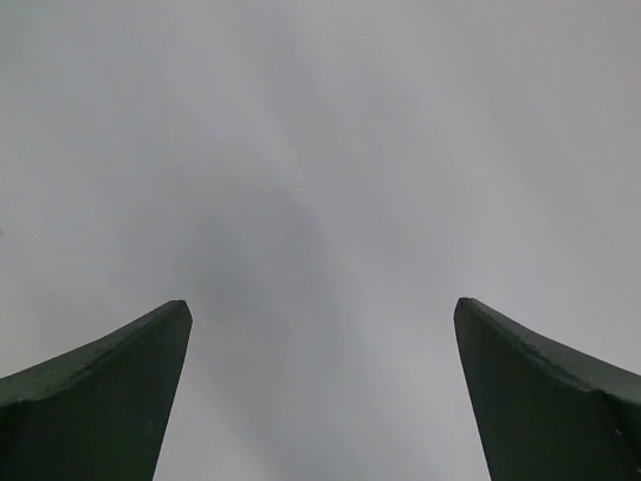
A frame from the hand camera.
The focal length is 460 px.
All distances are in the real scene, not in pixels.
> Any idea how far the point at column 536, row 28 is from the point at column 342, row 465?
around 26.6 centimeters
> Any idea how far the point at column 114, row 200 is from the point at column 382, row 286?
around 16.9 centimeters
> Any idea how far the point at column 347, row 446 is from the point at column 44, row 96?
around 28.0 centimeters
